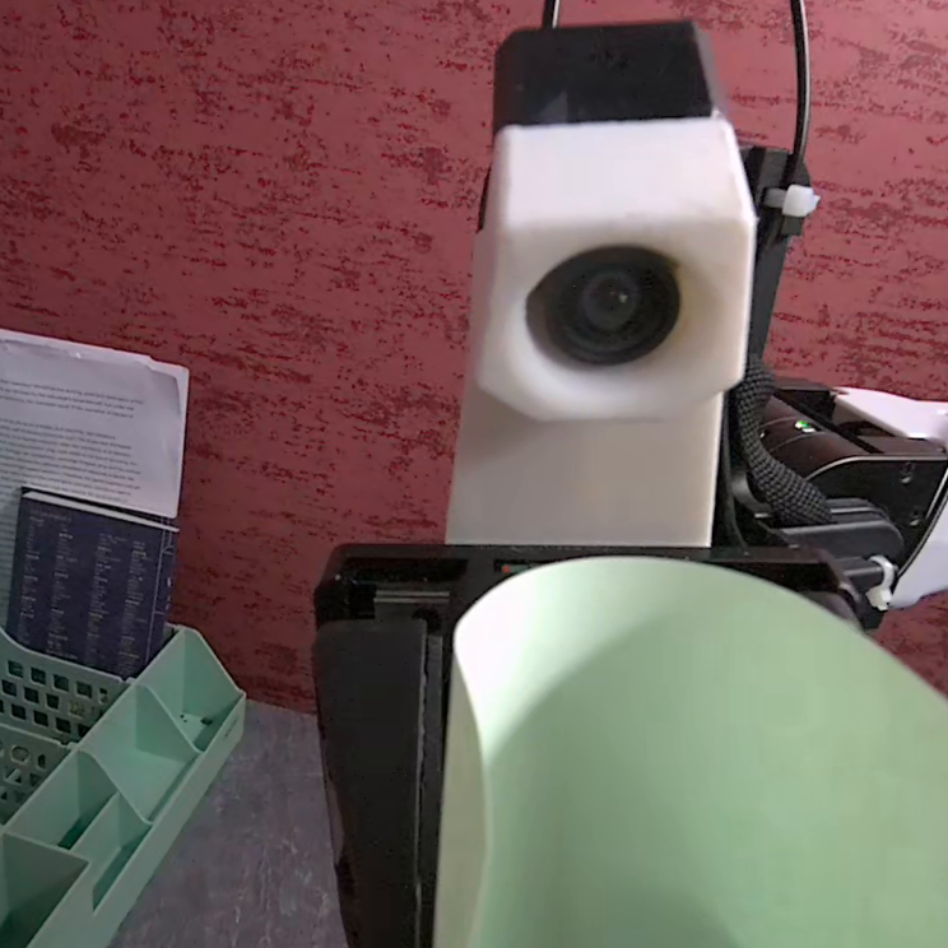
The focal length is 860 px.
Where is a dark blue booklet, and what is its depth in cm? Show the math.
Location: (98, 554)
Endpoints: (12, 570), (169, 600)
Apparent size = √((169 - 12)² + (600 - 570)²) = 160 px
Real size ≈ 13.1 cm
Distance from the camera = focal length · real size / apparent size = 860 · 13.1 / 160 = 70.4 cm
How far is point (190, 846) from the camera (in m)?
0.668
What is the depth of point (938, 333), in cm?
63.5
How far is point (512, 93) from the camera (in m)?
0.110
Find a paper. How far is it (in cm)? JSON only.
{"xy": [55, 416], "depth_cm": 69.4}
